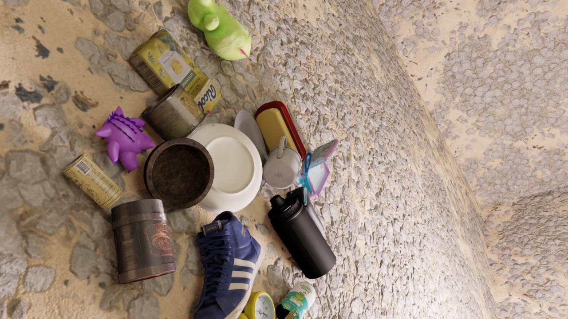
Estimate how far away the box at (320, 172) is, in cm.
110.2
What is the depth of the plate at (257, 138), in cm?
92.3
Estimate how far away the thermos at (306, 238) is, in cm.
93.3
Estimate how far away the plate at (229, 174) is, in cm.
79.2
